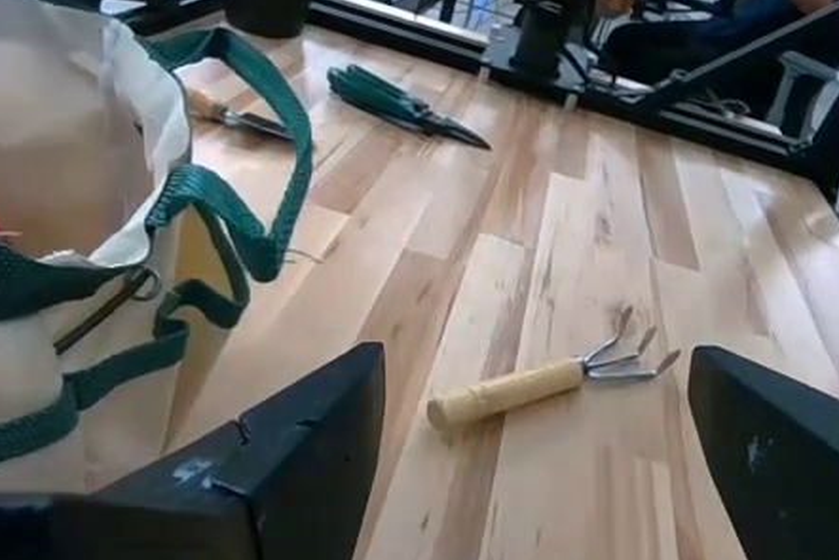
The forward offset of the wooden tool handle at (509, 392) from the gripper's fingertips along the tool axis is 179 mm.
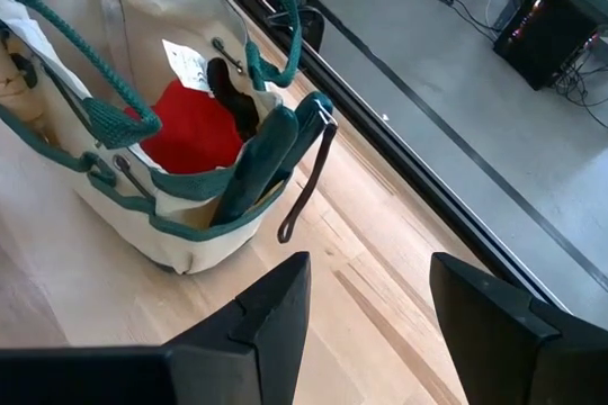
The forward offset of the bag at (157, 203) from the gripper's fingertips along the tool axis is 80 mm.
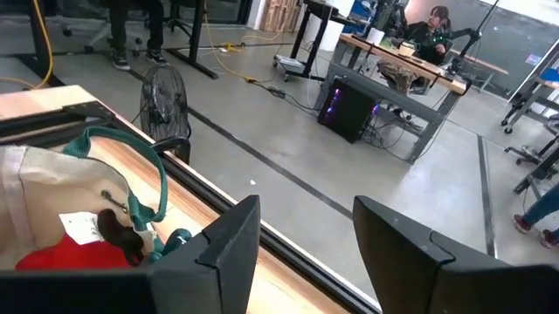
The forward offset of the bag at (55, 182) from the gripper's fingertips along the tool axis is 143 mm.
